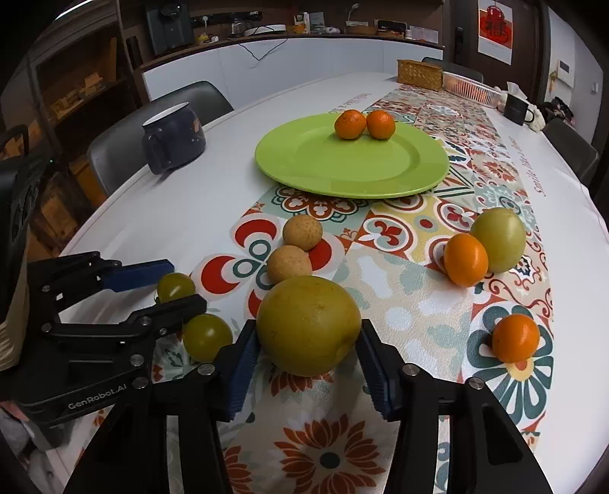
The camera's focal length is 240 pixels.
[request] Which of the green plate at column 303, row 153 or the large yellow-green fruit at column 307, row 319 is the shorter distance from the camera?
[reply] The large yellow-green fruit is closer to the camera.
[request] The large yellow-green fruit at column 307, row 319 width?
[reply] I'd say 4.6 cm.
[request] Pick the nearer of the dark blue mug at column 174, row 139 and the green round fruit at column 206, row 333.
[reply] Closer: the green round fruit
